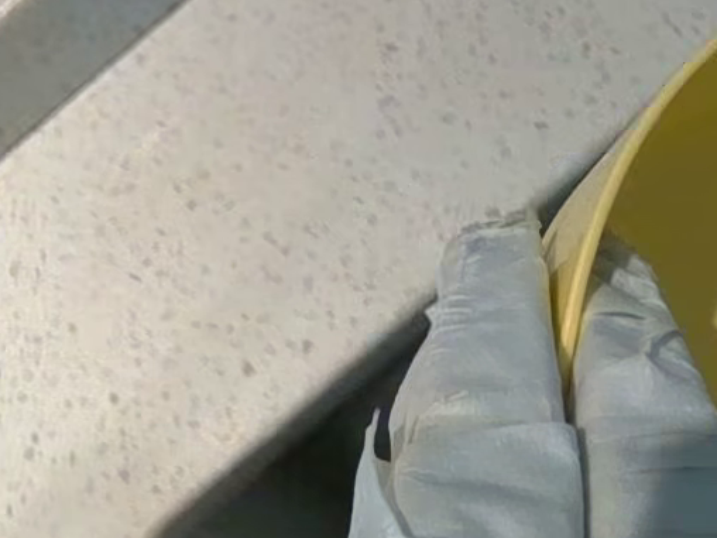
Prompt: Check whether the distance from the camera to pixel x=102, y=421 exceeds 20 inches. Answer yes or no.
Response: no

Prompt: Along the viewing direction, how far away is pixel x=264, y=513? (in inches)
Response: It's about 11.0 inches away.

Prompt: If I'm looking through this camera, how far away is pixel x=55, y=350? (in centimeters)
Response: 28.7 centimeters or so.

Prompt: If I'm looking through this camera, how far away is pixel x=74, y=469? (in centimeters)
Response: It's roughly 27.2 centimeters from the lens.

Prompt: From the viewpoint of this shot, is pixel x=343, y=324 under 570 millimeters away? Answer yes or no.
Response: yes

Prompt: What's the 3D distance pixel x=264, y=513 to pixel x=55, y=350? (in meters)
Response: Around 0.081 meters.

